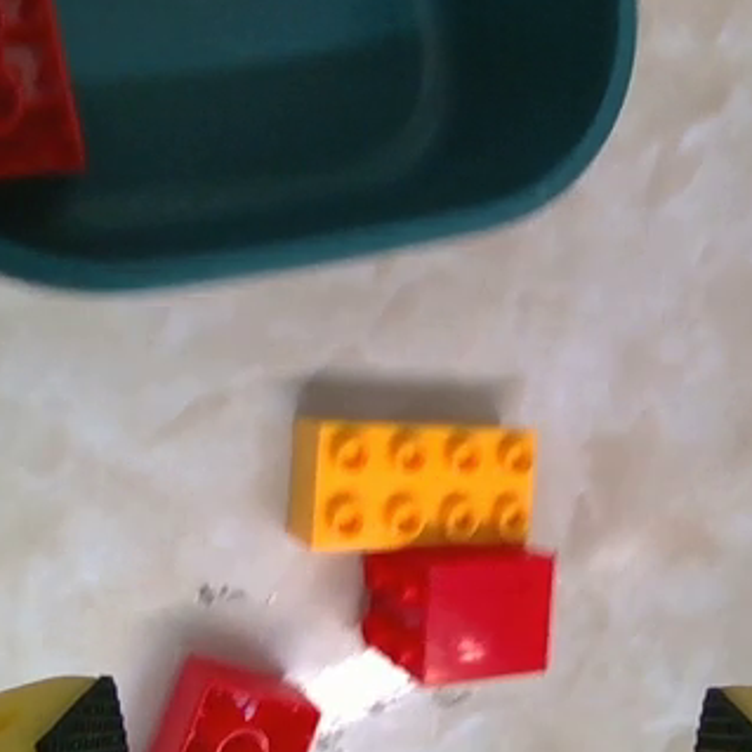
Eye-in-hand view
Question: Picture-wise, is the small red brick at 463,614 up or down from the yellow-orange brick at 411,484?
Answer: Down

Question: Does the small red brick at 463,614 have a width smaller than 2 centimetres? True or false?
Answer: False

